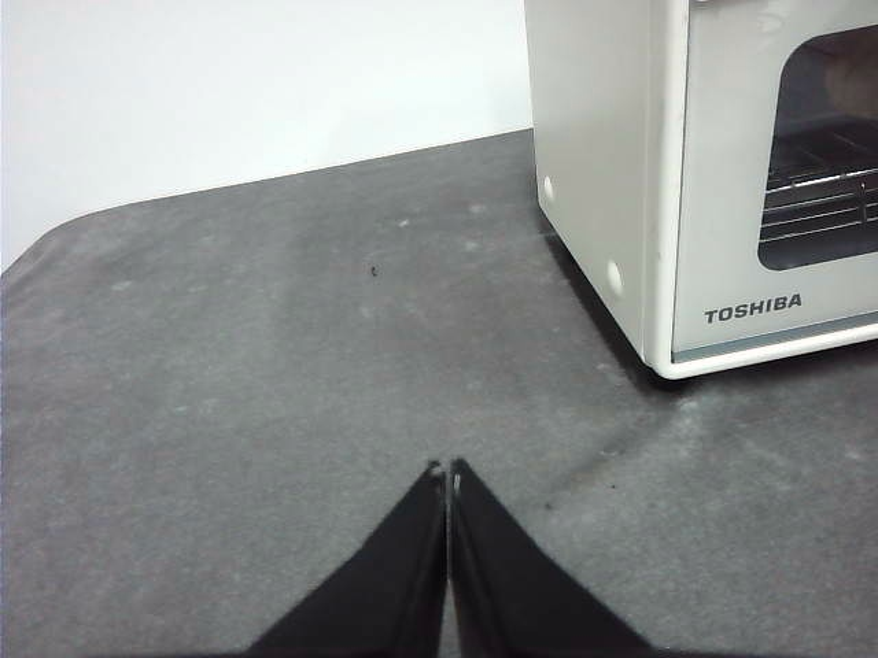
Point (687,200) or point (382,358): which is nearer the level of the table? Point (382,358).
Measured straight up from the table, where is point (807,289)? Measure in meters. Roughly 0.058 meters.
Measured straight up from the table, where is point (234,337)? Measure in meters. Roughly 0.000 meters.
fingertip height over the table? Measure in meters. Roughly 0.117 meters.
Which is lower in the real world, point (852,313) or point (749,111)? Point (852,313).
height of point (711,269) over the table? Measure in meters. Roughly 0.078 meters.
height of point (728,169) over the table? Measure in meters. Roughly 0.119 meters.
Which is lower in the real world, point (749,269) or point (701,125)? Point (749,269).
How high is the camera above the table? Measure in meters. Roughly 0.209 meters.
